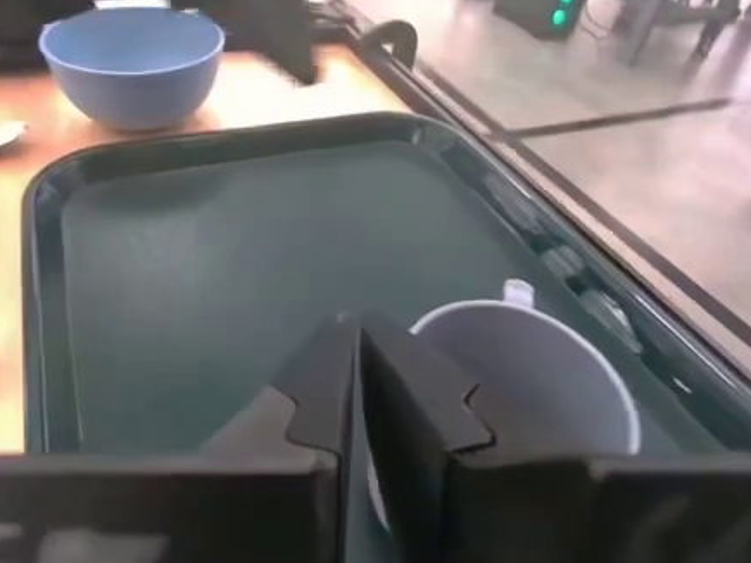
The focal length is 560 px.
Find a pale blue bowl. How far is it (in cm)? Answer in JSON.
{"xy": [133, 56], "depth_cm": 53.4}
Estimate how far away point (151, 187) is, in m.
0.424
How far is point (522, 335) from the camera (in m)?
0.245
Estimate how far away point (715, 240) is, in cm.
189.8
